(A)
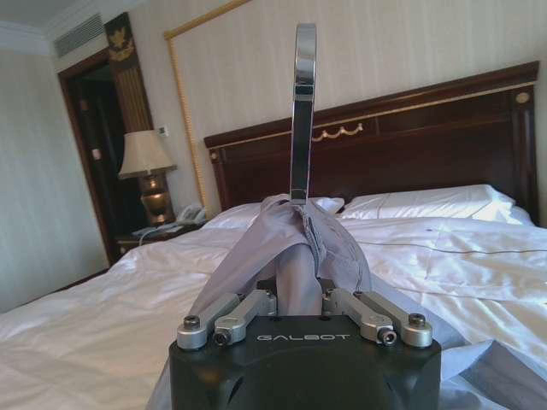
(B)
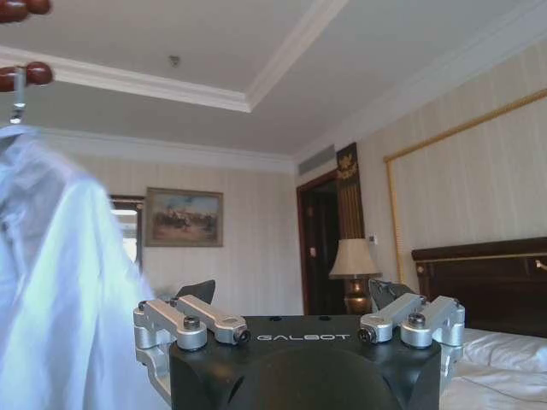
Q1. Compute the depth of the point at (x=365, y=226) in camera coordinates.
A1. Approximately 3.11 meters.

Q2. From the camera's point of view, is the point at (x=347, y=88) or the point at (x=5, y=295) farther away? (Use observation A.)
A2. The point at (x=5, y=295).

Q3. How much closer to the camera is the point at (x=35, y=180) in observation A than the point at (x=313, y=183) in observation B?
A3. 0.77 meters.

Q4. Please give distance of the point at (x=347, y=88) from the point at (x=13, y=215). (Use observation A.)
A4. Approximately 3.00 meters.

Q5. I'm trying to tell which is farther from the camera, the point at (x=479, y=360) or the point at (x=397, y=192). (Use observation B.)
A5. The point at (x=397, y=192).

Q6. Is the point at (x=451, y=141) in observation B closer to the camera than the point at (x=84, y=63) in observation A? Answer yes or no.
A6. Yes.

